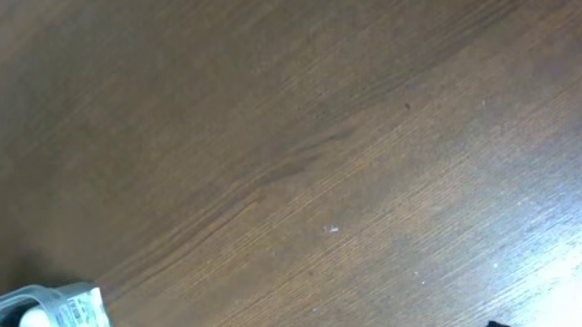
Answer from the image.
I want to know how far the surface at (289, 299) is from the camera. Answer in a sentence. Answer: It's roughly 407 millimeters from the lens.
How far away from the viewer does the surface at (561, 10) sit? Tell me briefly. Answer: Around 418 millimeters.
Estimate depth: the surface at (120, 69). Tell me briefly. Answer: 432 millimeters from the camera.
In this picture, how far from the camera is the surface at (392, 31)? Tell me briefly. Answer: 423 millimeters from the camera.
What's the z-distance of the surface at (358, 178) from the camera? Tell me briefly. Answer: Somewhere near 413 millimeters.
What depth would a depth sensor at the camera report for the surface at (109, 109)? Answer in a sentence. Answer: It's roughly 429 millimeters from the lens.
